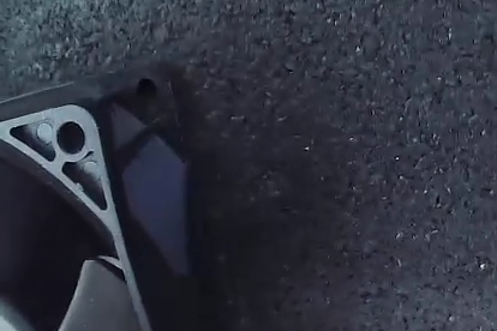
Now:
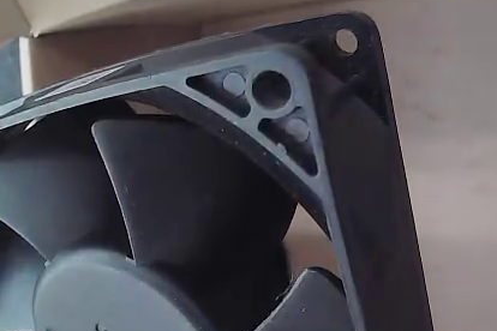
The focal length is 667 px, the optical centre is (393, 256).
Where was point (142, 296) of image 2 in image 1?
out of view
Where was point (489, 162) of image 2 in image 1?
out of view
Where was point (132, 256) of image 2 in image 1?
out of view
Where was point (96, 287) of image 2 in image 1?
out of view
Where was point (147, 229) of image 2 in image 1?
out of view
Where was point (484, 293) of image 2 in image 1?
out of view
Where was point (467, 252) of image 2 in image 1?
out of view
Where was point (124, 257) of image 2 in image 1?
out of view
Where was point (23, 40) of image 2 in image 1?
out of view
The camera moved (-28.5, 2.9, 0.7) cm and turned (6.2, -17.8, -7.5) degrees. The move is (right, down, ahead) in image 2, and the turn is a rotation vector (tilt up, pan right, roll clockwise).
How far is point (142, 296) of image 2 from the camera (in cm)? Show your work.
Same point in image 1: out of view, so can't triangulate
Estimated depth ≈ 12.1 cm
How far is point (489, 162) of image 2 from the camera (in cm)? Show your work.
Same point in image 1: out of view, so can't triangulate
Estimated depth ≈ 21.3 cm
